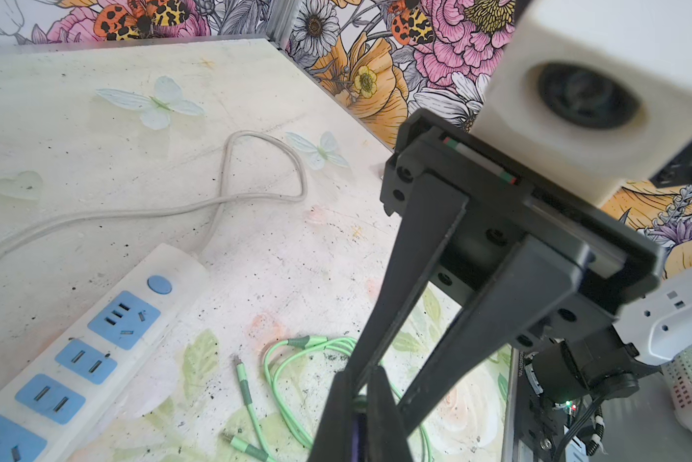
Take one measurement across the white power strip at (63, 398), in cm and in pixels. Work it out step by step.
Real size ≈ 5.5 cm
Opposite edges: (31, 362), (90, 428)
Size in the image = sqrt((90 - 31)^2 + (428 - 362)^2) = 89 px
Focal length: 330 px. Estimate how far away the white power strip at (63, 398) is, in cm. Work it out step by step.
Depth = focal length * real size / size in the image = 330 * 5.5 / 89 = 20.4 cm
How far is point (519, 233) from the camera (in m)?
0.113
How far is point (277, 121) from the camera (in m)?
0.560
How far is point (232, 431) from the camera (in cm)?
26.5
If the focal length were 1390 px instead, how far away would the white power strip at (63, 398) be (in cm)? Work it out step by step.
Depth = focal length * real size / size in the image = 1390 * 5.5 / 89 = 85.9 cm
